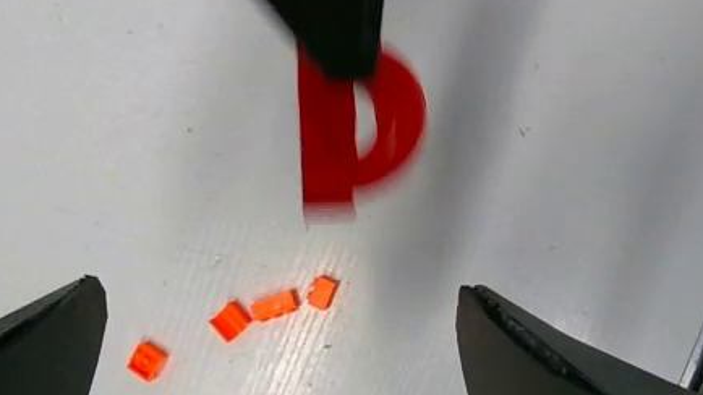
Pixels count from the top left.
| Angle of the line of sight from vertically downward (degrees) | 10 |
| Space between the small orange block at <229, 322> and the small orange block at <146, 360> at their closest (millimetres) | 34 |
